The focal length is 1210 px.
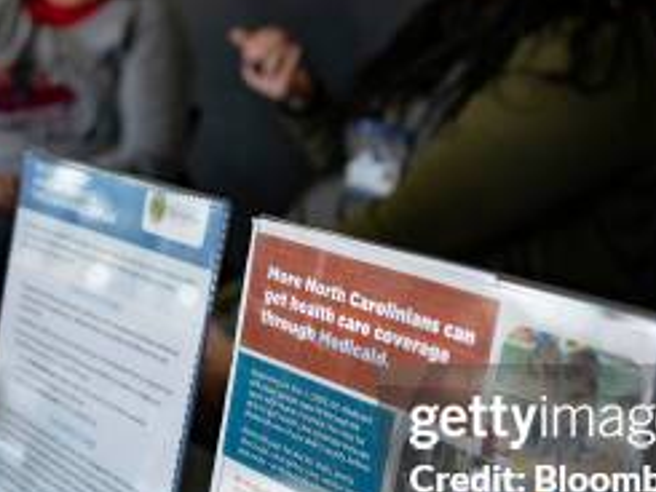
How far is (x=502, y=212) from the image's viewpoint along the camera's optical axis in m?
1.71

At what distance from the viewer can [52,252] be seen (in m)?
0.92

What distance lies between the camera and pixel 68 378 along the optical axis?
89 cm

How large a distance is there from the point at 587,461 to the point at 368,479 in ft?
0.46

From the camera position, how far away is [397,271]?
2.24ft

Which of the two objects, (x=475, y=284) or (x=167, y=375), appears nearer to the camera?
(x=475, y=284)

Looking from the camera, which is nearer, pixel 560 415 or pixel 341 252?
pixel 560 415

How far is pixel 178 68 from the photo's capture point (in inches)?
103

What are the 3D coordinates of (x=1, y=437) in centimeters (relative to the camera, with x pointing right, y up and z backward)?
(-27, -16, -96)

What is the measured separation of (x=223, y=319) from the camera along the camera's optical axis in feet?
5.61

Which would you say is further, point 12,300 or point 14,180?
point 14,180

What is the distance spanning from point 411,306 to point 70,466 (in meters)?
0.34

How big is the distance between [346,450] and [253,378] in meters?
0.09

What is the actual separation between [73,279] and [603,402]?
45 centimetres

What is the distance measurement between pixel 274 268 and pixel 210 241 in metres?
0.05

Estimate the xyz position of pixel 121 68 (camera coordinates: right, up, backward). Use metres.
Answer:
(-0.45, 0.39, -2.62)

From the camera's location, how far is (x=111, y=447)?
843 mm

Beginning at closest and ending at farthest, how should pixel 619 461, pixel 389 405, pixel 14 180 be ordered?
pixel 619 461, pixel 389 405, pixel 14 180

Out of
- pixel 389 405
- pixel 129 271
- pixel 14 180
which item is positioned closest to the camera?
pixel 389 405

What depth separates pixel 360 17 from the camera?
3.35 meters

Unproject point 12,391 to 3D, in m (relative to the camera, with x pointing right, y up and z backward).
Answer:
(-0.25, -0.12, -0.96)

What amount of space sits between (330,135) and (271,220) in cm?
146

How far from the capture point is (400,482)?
67 cm
